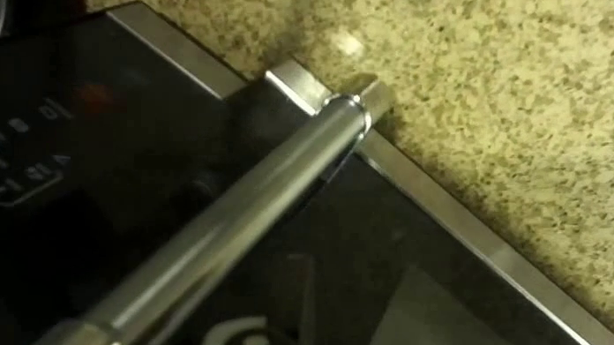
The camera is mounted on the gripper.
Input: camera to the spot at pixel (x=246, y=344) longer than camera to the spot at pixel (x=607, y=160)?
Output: no
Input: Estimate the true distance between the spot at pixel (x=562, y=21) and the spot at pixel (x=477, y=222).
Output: 10.5 cm
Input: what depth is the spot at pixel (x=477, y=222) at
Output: 32.4 cm
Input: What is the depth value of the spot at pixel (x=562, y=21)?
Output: 28.3 cm
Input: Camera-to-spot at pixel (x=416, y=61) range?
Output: 31.6 cm
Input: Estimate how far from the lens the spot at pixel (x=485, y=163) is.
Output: 32.2 cm
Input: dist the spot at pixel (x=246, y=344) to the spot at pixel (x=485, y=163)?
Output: 23.5 cm
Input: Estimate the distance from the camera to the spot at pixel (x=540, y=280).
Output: 32.1 cm
